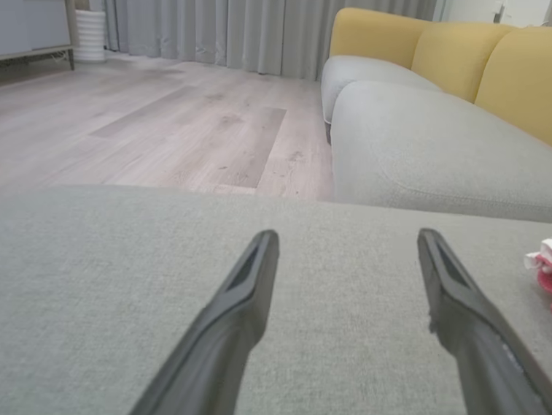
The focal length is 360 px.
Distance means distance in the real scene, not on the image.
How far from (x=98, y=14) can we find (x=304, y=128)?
6.207 feet

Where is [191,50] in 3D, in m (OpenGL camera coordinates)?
(-0.768, 1.463, -3.528)

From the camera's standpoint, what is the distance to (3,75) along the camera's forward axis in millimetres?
2340

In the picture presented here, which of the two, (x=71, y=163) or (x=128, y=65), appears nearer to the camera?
(x=71, y=163)

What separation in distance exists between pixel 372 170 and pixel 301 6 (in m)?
3.137

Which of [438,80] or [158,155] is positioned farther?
[438,80]

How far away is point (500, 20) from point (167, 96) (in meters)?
2.006

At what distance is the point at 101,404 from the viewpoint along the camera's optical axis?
0.183m

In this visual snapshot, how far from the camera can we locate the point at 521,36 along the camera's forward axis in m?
1.191

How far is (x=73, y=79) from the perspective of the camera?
2.443 meters

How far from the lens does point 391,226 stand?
349 millimetres

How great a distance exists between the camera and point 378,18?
2.461 meters

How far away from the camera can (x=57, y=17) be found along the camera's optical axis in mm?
2407

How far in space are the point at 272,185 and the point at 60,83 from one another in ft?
5.600

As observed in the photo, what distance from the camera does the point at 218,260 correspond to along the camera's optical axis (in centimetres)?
28.5

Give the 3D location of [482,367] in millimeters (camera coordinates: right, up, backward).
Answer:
(39, -31, -62)

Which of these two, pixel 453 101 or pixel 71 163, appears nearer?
pixel 453 101

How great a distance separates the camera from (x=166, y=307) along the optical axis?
240 mm

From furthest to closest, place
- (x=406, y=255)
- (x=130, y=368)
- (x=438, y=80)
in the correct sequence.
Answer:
(x=438, y=80), (x=406, y=255), (x=130, y=368)

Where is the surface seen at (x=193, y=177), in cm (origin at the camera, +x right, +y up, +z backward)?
(-27.7, 10.2, -131.3)

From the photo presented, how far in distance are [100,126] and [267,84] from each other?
5.353ft

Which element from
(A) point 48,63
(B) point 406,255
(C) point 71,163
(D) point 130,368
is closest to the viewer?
(D) point 130,368

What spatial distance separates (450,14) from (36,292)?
3.293m
